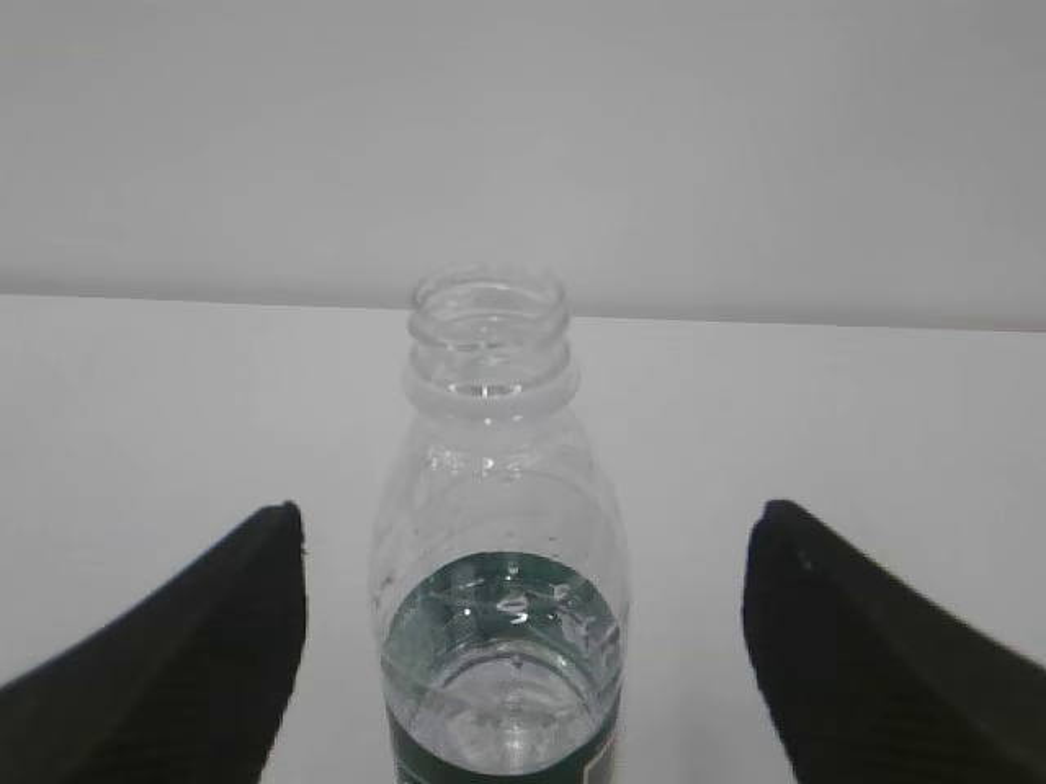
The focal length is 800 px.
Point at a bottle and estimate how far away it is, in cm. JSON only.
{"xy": [535, 678], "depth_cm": 16.5}
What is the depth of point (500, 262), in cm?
51.4
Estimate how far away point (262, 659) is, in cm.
9.5
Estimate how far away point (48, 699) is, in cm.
6.9
